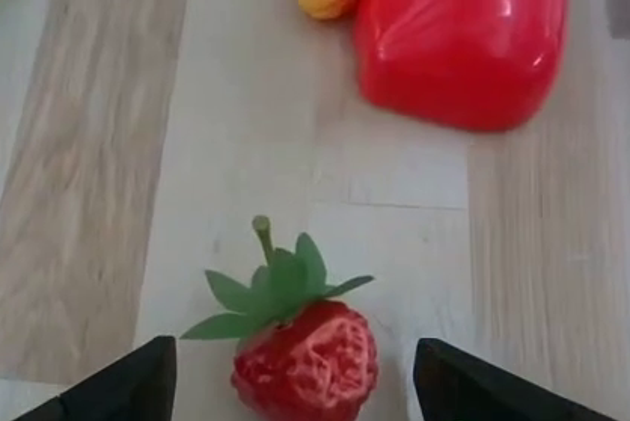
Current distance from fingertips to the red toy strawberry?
0.010 m
